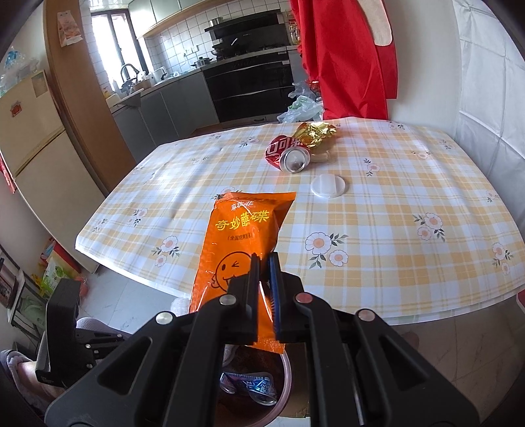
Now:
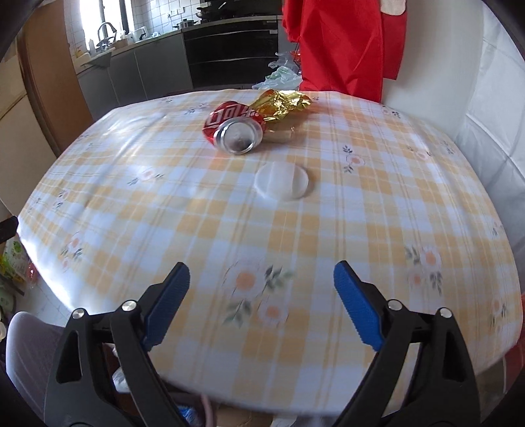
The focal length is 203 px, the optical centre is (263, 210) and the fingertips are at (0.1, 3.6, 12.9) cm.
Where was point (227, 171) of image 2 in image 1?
[290, 184]
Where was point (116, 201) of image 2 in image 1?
[205, 211]
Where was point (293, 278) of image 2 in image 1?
[346, 238]
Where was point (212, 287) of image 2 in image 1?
[298, 250]
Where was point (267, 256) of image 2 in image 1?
[329, 228]
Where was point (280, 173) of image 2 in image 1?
[326, 181]
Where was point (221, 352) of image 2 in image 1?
[311, 285]
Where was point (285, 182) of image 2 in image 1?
[331, 186]
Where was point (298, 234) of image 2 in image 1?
[344, 215]
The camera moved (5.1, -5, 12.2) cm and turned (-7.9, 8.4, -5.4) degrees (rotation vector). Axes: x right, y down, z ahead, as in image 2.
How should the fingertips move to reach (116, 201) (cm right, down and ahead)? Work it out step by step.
Match in image 1: (205, 211)
Lens distortion: too large to triangulate
Depth by eye: about 24.4 cm
Right of the camera: about -21.8 cm
Down from the camera: about -1.3 cm
From the fingertips = (right, down, depth) - fingertips = (-21.8, -1.3, 24.4) - (0.1, 3.6, 12.9) = (-21.9, -4.9, 11.5) cm
If I closed now, would that point be between the fingertips? no
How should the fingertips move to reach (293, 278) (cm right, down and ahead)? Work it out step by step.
Match in image 1: (346, 238)
Lens distortion: small
Corrected for the turn = (346, 238) rotated by (7.9, -8.4, 5.4) degrees = (311, 215)
Shift in y = 215 - 278 = -63 px
Pixels from centre = 215 - 210 = 5 px
Depth = (focal length * move down - pixels from centre * move ahead) / shift = (203 * (-5) - 5 * 12.2) / (-63) = (-1015 - 61) / (-63) = -1076 / (-63) = 17.1 cm
Right of the camera: about 2.7 cm
Down from the camera: about 6.0 cm
From the fingertips = (right, down, depth) - fingertips = (2.7, 6.0, 17.1) - (0.1, 3.6, 12.9) = (2.6, 2.4, 4.2) cm
If I closed now, would that point be between the fingertips? no
